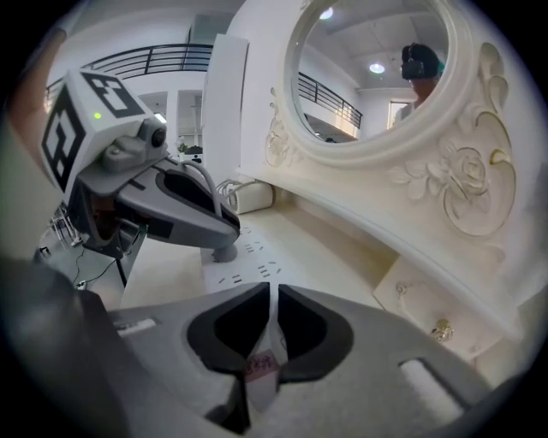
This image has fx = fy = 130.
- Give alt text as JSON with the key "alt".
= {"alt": "Fisheye view of two grippers at a white dressing table with a round mirror and carved floral decoration"}
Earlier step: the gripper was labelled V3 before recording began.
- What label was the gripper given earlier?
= The gripper was labelled V3.
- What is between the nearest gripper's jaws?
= A small, pale item with a reddish patch is between the jaws.
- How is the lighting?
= Bright indoor lighting
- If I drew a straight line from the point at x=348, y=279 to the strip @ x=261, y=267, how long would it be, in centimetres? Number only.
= 13
